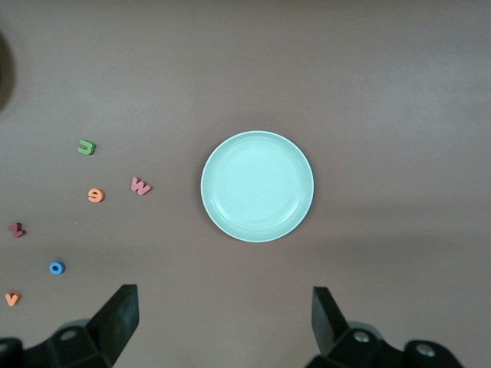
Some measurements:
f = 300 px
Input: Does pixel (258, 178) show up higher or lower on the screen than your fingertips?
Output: Higher.
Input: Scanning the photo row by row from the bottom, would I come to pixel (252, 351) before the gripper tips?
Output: Yes.
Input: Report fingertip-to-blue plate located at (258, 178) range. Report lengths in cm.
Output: Approximately 38.6 centimetres.
